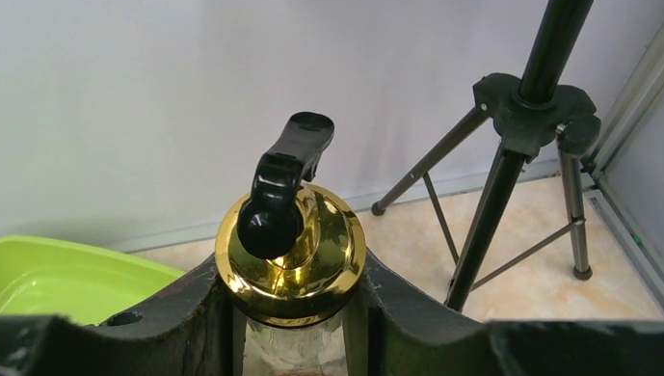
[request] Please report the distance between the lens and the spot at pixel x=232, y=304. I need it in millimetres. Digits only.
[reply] 101
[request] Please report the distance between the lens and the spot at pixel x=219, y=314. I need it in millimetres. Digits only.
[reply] 88
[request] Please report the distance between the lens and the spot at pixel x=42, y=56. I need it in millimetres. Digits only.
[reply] 362
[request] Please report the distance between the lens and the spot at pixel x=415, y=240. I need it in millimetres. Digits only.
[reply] 548
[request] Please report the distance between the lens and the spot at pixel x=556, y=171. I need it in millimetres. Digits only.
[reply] 608
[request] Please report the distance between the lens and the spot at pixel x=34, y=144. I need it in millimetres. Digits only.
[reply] 436
